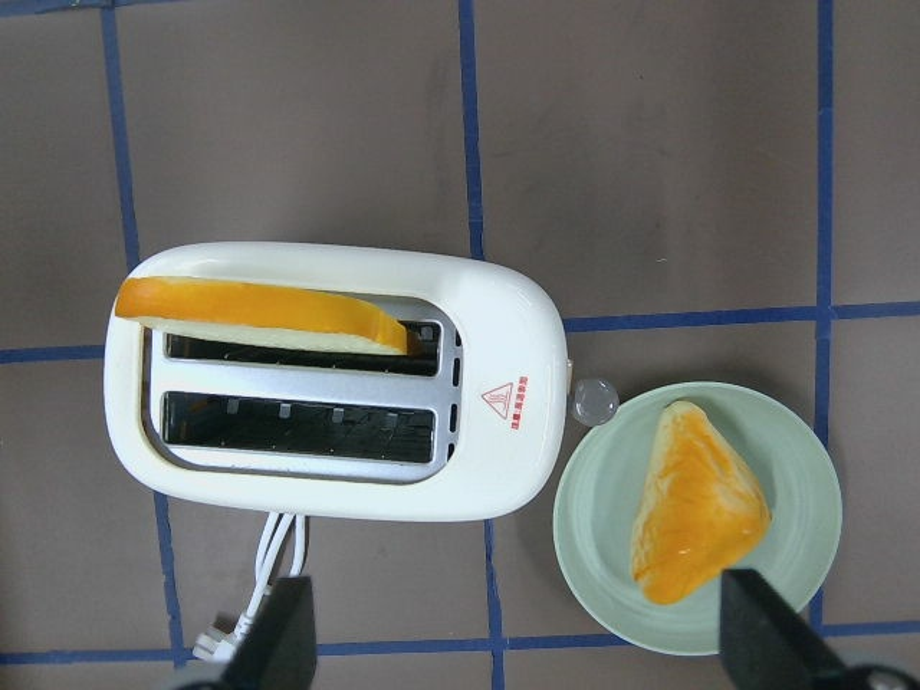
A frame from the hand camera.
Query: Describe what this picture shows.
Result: Seen from above, a white two-slot toaster with a slice of bread in one slot sits beside a pale green plate holding a triangular golden pastry, on a grey tiled surface with blue lines.
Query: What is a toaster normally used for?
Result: It is used for browning and heating slices of bread.
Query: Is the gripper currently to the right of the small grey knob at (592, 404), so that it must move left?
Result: Nope
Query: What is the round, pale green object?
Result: It is a plate.
